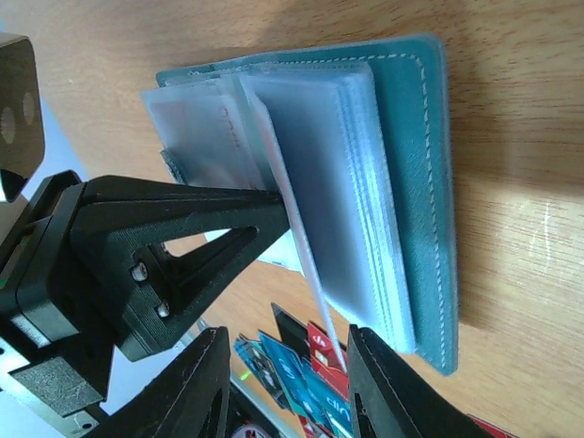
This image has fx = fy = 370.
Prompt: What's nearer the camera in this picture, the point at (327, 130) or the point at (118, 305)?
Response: the point at (327, 130)

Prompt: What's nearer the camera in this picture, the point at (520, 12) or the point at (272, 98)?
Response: the point at (520, 12)

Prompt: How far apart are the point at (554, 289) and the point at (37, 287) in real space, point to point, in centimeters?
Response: 13.9 cm

